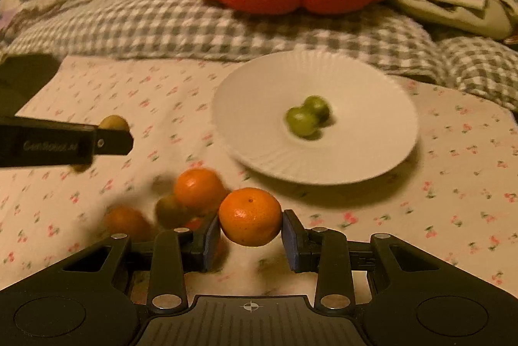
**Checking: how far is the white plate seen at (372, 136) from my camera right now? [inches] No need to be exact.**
Around 11 inches.

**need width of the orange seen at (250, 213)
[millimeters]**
Just about 29 millimeters.

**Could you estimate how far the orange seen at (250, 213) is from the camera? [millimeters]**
Maybe 125 millimeters.

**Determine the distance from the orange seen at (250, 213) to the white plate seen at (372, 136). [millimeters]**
They're about 192 millimeters apart.

